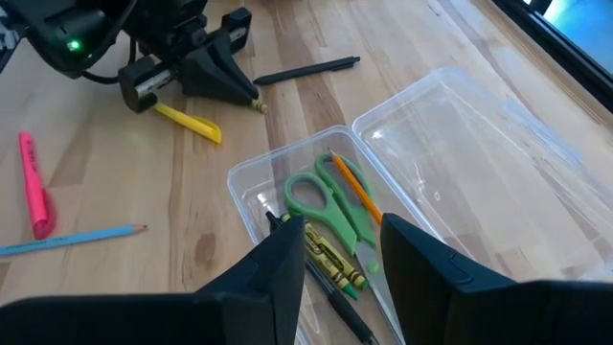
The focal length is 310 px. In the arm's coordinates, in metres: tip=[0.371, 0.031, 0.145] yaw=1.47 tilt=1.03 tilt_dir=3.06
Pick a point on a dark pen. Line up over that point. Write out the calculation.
Dark pen: at (341, 306)
Spot straight below the gripper: (330, 328)
Gap right in the picture ≈ 0.009 m
Gap up in the picture ≈ 0.013 m
Picture right, in the arm's axes = (cos(yaw), sin(yaw)) = (cos(1.47), sin(1.47)) = (0.101, 0.995)
Picture up, in the arm's axes = (-sin(yaw), cos(yaw)) = (-0.995, 0.101)
Move = gap right × picture right + gap up × picture up = 0.009 × (0.101, 0.995) + 0.013 × (-0.995, 0.101) = (-0.012, 0.010) m
New position = tip + move = (0.371, 0.031) + (-0.012, 0.010) = (0.359, 0.041) m
Length of the move = √((-0.012)² + 0.010²) = 0.016 m
Lined up to begin with (within 0.02 m)? 0.016 < 0.02, so yes
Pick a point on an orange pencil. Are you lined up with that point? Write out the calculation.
Orange pencil: at (337, 159)
Spot straight below the gripper: (330, 328)
Gap right in the picture ≈ 0.011 m
Gap up in the picture ≈ 0.151 m
Picture right, in the arm's axes = (cos(yaw), sin(yaw)) = (cos(1.47), sin(1.47)) = (0.101, 0.995)
Picture up, in the arm's axes = (-sin(yaw), cos(yaw)) = (-0.995, 0.101)
Move = gap right × picture right + gap up × picture up = 0.011 × (0.101, 0.995) + 0.151 × (-0.995, 0.101) = (-0.149, 0.026) m
New position = tip + move = (0.371, 0.031) + (-0.149, 0.026) = (0.222, 0.057) m
Length of the move = √((-0.149)² + 0.026²) = 0.151 m
Lined up (within 0.02 m)? 0.151 ≥ 0.02, so no
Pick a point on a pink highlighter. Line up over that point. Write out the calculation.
Pink highlighter: at (43, 216)
Spot straight below the gripper: (330, 328)
Gap right in the picture ≈ -0.247 m
Gap up in the picture ≈ 0.083 m
Picture right, in the arm's axes = (cos(yaw), sin(yaw)) = (cos(1.47), sin(1.47)) = (0.101, 0.995)
Picture up, in the arm's axes = (-sin(yaw), cos(yaw)) = (-0.995, 0.101)
Move = gap right × picture right + gap up × picture up = -0.247 × (0.101, 0.995) + 0.083 × (-0.995, 0.101) = (-0.108, -0.237) m
New position = tip + move = (0.371, 0.031) + (-0.108, -0.237) = (0.263, -0.206) m
Length of the move = √((-0.108)² + (-0.237)²) = 0.260 m
Lined up to begin with (within 0.02 m)? 0.260 ≥ 0.02, so no
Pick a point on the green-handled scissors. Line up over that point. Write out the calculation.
Green-handled scissors: at (343, 214)
Spot straight below the gripper: (330, 328)
Gap right in the picture ≈ 0.015 m
Gap up in the picture ≈ 0.094 m
Picture right, in the arm's axes = (cos(yaw), sin(yaw)) = (cos(1.47), sin(1.47)) = (0.101, 0.995)
Picture up, in the arm's axes = (-sin(yaw), cos(yaw)) = (-0.995, 0.101)
Move = gap right × picture right + gap up × picture up = 0.015 × (0.101, 0.995) + 0.094 × (-0.995, 0.101) = (-0.092, 0.024) m
New position = tip + move = (0.371, 0.031) + (-0.092, 0.024) = (0.279, 0.055) m
Length of the move = √((-0.092)² + 0.024²) = 0.095 m
Lined up to begin with (within 0.02 m)? 0.095 ≥ 0.02, so no
